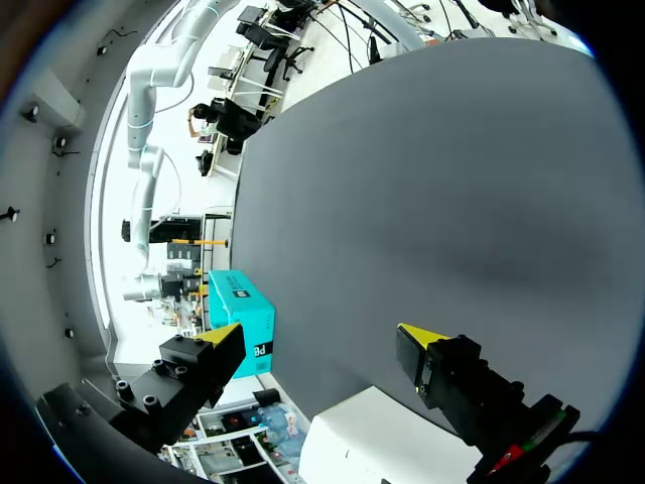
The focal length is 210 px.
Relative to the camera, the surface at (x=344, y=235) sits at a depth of 42.5cm.
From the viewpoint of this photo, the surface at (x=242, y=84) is 251.8cm away.
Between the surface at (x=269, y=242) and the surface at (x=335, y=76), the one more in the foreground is the surface at (x=269, y=242).
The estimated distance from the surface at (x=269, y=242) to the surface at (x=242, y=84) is 336.8cm.
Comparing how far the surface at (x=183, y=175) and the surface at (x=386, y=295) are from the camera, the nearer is the surface at (x=386, y=295).
